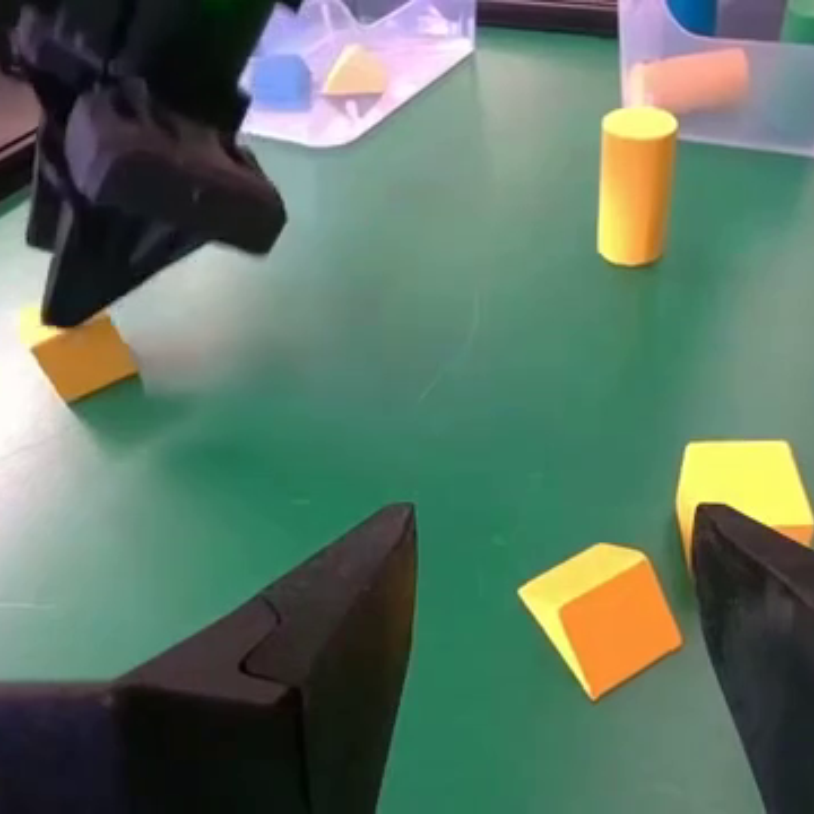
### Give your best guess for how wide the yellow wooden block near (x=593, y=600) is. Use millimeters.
Best guess: 32 mm.

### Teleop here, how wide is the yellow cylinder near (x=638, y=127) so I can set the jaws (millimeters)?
29 mm wide.

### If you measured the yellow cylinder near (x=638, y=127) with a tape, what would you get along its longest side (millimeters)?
Estimated 66 mm.

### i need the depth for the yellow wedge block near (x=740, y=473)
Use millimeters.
It's about 204 mm away.

